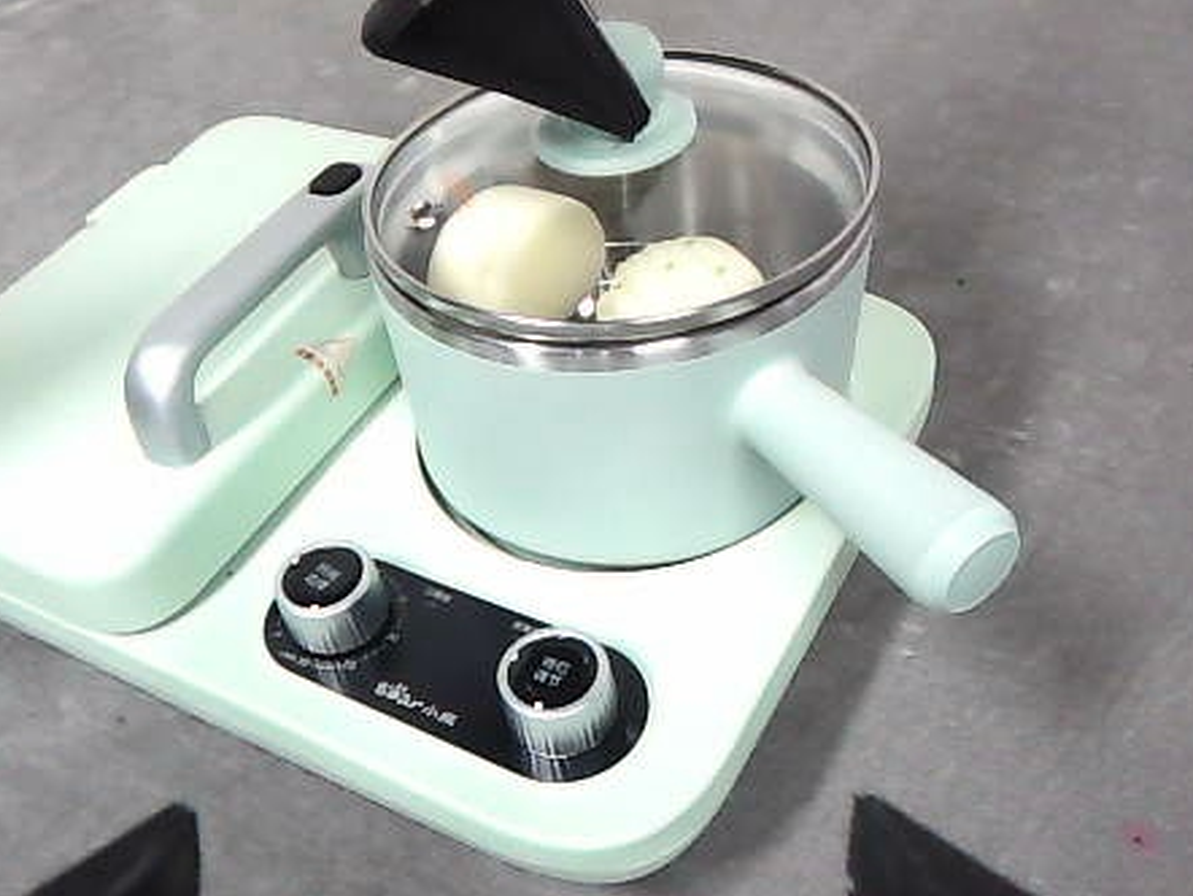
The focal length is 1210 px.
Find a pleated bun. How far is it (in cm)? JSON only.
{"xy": [678, 279], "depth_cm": 38.7}
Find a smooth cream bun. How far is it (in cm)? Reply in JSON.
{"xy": [514, 249], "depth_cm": 40.4}
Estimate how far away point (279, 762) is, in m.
0.43
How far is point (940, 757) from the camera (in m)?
0.39
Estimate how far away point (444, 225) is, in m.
0.41
